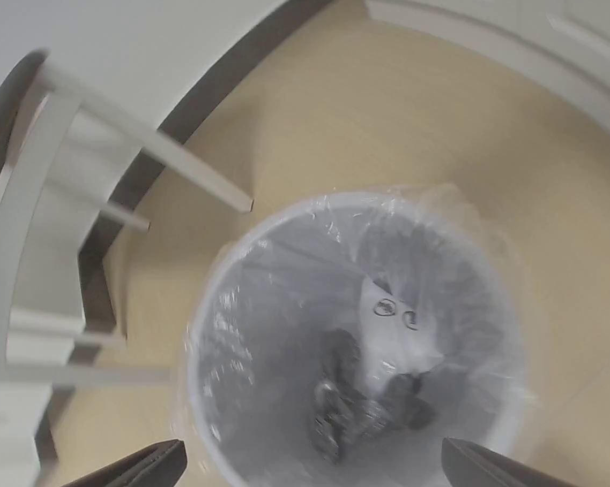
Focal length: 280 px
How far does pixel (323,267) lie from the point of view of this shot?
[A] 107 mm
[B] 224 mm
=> B
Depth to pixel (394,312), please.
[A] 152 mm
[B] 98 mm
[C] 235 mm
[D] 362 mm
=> C
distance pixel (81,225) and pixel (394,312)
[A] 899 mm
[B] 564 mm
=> A
